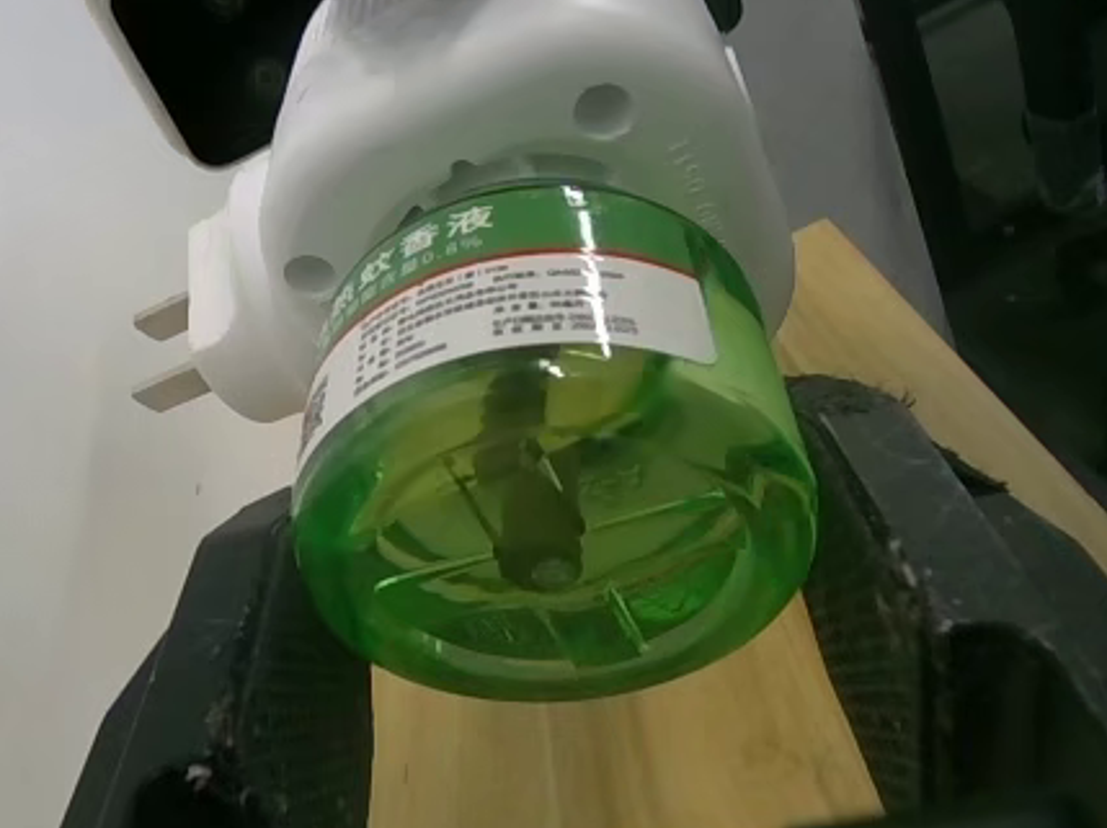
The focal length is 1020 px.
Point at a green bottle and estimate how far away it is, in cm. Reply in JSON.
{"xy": [556, 488], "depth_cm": 7.7}
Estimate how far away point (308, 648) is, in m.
0.082
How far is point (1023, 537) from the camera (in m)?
0.068
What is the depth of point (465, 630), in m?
0.085
